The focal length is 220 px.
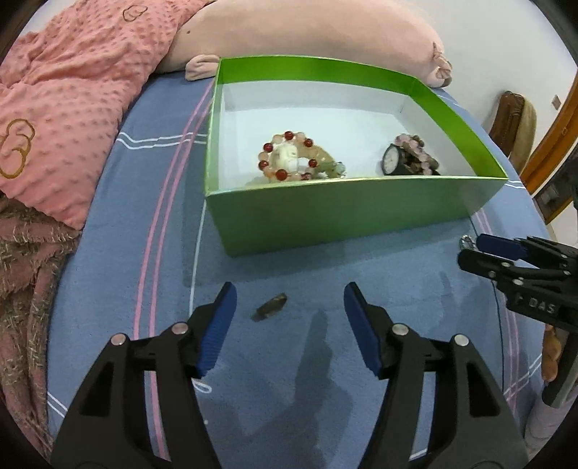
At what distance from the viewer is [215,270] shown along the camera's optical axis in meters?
0.15

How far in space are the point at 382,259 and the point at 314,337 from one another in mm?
81

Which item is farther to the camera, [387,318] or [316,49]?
[316,49]

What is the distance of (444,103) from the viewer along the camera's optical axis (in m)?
0.20

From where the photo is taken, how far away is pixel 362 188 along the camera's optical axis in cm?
10.9

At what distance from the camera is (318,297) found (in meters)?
0.14

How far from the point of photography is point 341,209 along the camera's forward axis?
12.3cm

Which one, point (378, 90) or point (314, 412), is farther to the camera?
point (378, 90)

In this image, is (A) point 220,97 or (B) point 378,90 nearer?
(A) point 220,97

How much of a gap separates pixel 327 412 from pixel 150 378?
11.8 centimetres

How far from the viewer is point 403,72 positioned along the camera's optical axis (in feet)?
1.14

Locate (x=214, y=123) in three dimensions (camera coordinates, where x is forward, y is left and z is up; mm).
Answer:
(131, 50, 71)

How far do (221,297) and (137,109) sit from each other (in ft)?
1.05

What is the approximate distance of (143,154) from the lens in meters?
0.20

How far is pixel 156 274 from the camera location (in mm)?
140

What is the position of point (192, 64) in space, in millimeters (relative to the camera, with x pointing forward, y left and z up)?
(270, 163, 277)

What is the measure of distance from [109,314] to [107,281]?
27 millimetres
